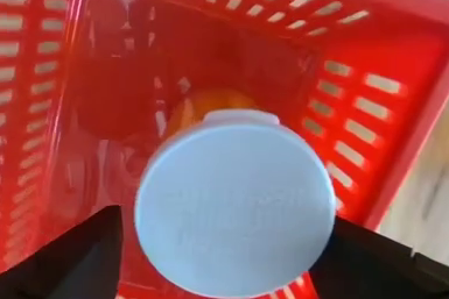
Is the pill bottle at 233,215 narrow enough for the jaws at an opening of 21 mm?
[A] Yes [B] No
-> B
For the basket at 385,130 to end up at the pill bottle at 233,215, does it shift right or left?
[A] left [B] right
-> A
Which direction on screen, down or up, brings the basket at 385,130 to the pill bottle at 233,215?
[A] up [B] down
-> B
